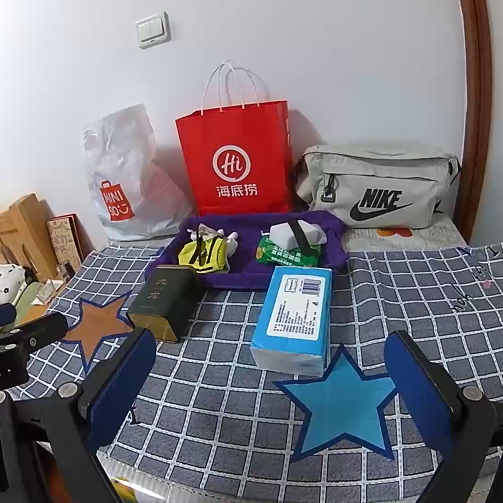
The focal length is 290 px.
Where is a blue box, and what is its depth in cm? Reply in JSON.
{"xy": [291, 332], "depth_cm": 34.4}
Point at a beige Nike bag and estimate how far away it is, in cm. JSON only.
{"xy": [371, 185], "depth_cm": 56.9}
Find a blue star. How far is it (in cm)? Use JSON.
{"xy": [343, 403], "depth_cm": 30.6}
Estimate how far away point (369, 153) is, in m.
0.565
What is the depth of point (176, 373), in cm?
36.7
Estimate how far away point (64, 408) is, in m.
0.056
